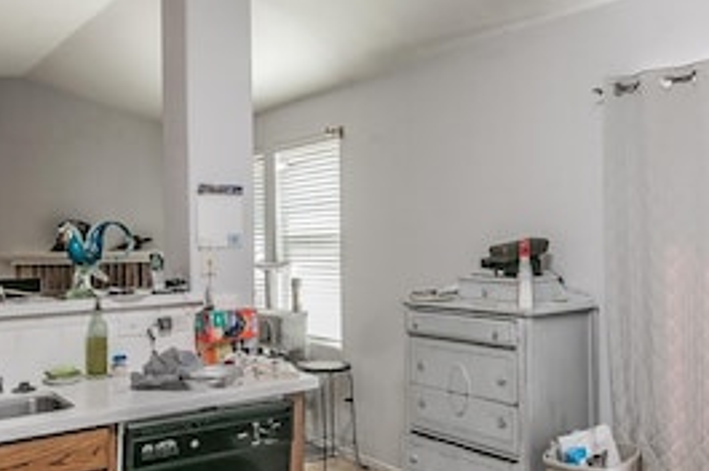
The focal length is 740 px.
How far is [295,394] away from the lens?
274 cm

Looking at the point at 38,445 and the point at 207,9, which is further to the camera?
the point at 207,9

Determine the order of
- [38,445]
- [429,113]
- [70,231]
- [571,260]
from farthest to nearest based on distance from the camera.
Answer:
[429,113] → [571,260] → [70,231] → [38,445]

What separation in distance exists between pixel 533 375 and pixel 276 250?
3144mm

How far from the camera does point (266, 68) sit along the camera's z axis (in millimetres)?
5001

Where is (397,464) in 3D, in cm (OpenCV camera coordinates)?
(28, 143, 465)

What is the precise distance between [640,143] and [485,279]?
0.95 metres

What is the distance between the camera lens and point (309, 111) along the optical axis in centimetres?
551

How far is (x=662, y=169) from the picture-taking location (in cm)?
304

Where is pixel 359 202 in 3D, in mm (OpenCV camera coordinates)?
(50, -227, 4967)

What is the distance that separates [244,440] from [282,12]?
252 cm

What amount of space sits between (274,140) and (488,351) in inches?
124

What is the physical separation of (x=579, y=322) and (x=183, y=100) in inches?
78.9

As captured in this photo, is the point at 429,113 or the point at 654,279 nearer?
the point at 654,279

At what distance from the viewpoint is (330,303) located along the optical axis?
537cm

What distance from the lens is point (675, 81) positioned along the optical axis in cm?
298

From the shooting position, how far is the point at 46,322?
2.83 m

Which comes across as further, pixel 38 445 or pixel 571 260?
pixel 571 260

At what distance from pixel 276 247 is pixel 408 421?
243cm

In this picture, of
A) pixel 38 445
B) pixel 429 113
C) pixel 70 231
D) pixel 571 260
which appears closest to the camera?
pixel 38 445

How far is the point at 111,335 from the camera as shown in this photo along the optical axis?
2920mm

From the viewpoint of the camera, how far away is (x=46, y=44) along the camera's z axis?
5.24 meters

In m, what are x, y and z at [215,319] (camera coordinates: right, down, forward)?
(-0.53, 0.33, 2.92)
